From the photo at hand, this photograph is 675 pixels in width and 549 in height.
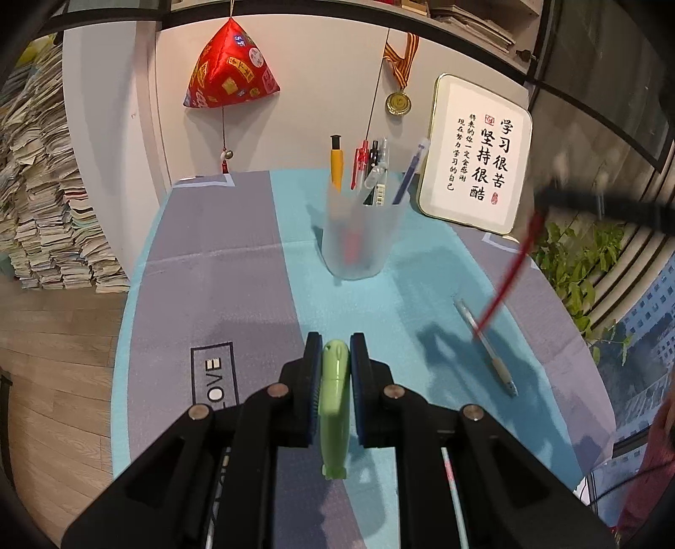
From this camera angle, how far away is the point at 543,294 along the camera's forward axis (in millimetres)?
310

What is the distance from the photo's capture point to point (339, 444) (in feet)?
0.329

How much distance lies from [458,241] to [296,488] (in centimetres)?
36.1

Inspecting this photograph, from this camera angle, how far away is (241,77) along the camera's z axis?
32.9 cm

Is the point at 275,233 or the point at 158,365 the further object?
the point at 275,233

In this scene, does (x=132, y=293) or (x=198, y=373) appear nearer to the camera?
(x=198, y=373)

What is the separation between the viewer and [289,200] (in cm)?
35.5

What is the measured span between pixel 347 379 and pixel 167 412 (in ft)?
0.523

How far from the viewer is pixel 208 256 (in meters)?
0.264

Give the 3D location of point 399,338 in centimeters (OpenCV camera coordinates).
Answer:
(5.7, 5.9, 23.6)

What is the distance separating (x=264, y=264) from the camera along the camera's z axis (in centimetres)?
27.0

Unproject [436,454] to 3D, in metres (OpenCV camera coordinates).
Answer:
(0.025, 0.046, 0.051)

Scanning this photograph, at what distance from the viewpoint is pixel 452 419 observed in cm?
6.8

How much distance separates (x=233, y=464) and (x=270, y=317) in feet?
0.618

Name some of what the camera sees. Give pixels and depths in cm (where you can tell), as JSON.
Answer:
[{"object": "mat", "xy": [236, 270], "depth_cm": 25.8}, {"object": "frosted translucent pen cup", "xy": [361, 228], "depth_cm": 22.2}, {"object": "correction-tape dispenser", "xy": [334, 401], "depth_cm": 10.4}, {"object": "clear pen", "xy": [500, 367]}]

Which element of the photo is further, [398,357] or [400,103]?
[400,103]

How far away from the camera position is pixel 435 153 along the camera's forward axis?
1.114 feet

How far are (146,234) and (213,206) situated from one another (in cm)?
44.6
